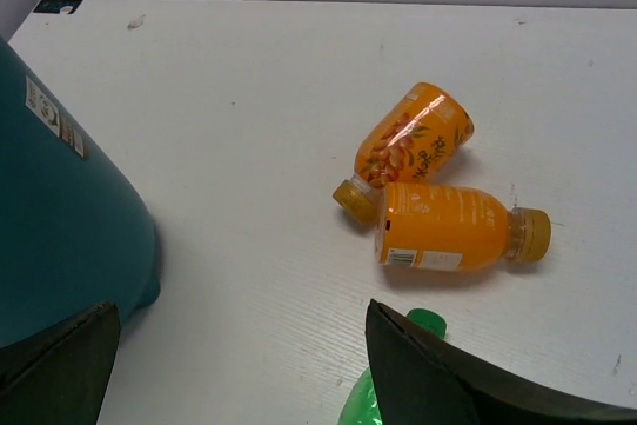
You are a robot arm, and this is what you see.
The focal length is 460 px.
the orange bottle at (434, 227) est. width	58 mm.
the orange bottle at (434, 227) major axis length	120 mm.
the orange bottle at (434, 227) z-depth	318 mm.
